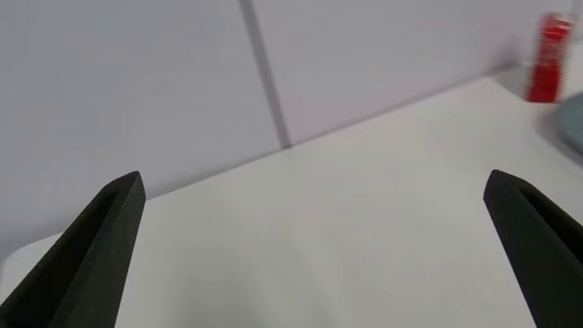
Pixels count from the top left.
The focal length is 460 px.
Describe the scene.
A mostly bare white surface meets a pale grey panelled wall or partition. At the right edge are a blurry red object and part of a rounded grey-blue item. Two dark gripper fingers reach in from the lower left and right.
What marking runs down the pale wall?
A darker grey strip
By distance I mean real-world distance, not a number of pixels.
What is the distance between the spot at pixel [45, 108] and the spot at pixel [417, 268], measured point to point? Answer in a sentence.
They're about 0.401 m apart.
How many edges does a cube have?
A cube has 12 edges.
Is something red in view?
Yes, near the upper right.
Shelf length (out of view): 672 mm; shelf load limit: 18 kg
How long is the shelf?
The shelf is listed as 672 mm long.
Tell me how far it is between the spot at pixel [378, 9] and the point near [548, 56]. Tell me briefly.
About 0.201 m, straight-line.
